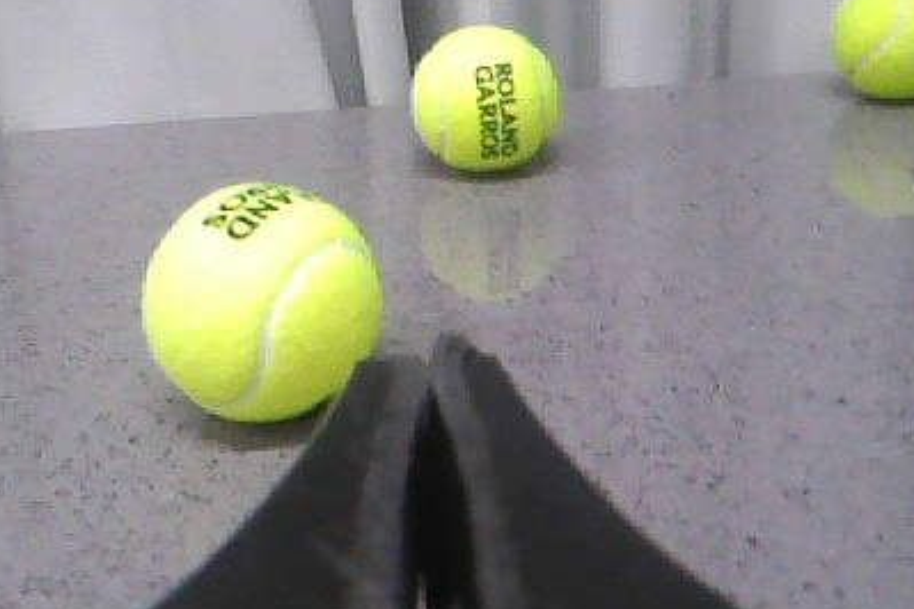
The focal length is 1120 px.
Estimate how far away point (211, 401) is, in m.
0.314
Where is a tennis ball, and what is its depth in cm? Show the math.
Pixel: (262, 289)
Opposite edges: (190, 395), (333, 207)
Size in pixels = √((333 - 190)² + (395 - 207)²) = 236 px
Physical size ≈ 6.5 cm
Depth = focal length · physical size / size in pixels = 1120 · 6.5 / 236 = 30.8 cm
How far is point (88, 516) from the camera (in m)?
0.294
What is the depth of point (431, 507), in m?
0.107
